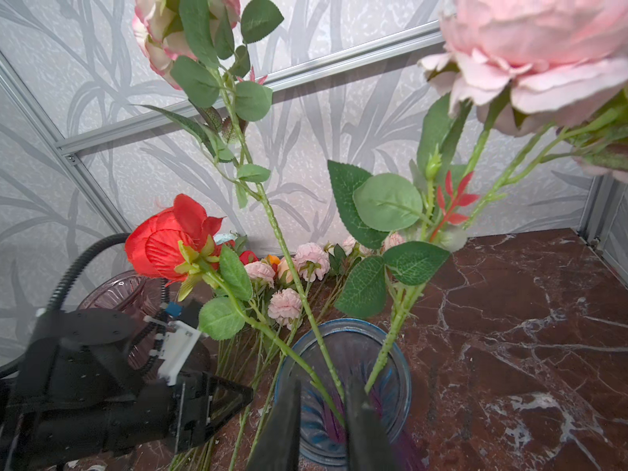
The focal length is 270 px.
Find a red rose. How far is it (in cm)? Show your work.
Position in the image: (183, 223)
Endpoints: (144, 275), (195, 201)
Size in pixels = √((195 − 144)² + (275 − 201)²) = 90 px
Real size ≈ 7.4 cm
Depth = focal length × real size / size in pixels = 270 × 7.4 / 90 = 22.2 cm
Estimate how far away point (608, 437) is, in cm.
29.6
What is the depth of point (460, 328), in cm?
43.7
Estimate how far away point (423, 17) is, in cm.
43.2
